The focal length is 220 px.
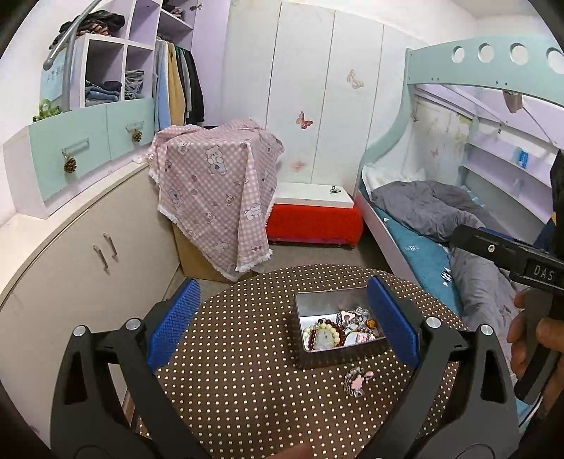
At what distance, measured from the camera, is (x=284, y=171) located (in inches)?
65.21

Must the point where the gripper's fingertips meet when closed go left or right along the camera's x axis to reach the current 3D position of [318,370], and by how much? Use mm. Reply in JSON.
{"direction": "right", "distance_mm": 49}

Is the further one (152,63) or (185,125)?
(185,125)

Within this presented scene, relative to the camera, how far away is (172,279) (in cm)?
112.5

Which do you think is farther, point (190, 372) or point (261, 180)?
point (261, 180)

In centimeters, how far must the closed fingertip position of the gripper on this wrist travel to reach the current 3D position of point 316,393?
21.2

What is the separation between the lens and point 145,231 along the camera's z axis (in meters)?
0.826

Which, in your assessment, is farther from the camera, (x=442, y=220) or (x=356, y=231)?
(x=356, y=231)

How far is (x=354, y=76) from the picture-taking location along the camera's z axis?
1281 millimetres

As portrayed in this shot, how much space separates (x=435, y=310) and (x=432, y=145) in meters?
1.752

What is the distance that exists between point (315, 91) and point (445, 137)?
1237mm

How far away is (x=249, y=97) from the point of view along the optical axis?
1.363 meters

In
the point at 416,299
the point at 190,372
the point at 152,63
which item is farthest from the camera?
the point at 152,63

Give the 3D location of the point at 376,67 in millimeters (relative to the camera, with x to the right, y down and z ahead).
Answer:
(694, -1127, 1228)

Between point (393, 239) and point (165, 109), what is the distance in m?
1.386

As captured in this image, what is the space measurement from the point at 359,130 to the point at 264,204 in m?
0.923

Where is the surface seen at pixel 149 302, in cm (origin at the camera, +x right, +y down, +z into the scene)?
(-63.8, 39.9, 84.9)

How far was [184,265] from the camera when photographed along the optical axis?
3.895 feet

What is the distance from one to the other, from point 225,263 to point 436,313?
97.9cm

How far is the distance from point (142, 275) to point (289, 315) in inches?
31.36

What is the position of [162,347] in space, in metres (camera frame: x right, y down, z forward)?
(-0.047, 0.050, 0.065)

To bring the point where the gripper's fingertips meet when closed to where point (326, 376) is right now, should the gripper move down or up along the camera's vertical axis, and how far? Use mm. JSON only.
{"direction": "down", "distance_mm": 179}

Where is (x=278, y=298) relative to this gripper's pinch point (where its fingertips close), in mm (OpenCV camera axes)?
(-7, 101, 226)

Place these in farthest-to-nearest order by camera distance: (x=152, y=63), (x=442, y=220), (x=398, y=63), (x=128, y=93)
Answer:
1. (x=398, y=63)
2. (x=442, y=220)
3. (x=152, y=63)
4. (x=128, y=93)

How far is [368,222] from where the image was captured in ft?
4.749

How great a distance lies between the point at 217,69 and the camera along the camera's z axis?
1188mm

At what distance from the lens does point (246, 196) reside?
35.77 inches
